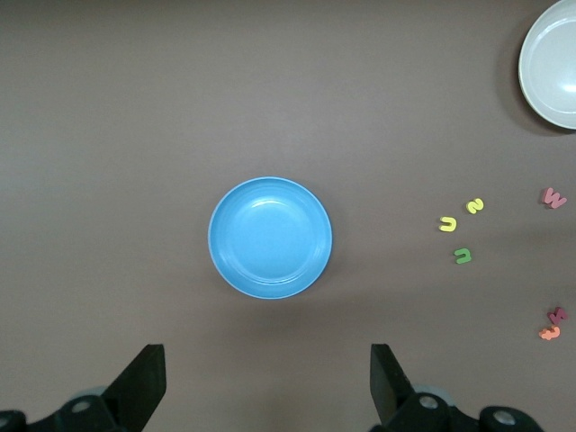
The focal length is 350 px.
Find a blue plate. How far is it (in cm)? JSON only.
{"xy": [268, 231], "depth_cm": 57.2}
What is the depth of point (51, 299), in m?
0.599
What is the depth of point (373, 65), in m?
0.547
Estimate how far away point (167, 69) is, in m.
0.556
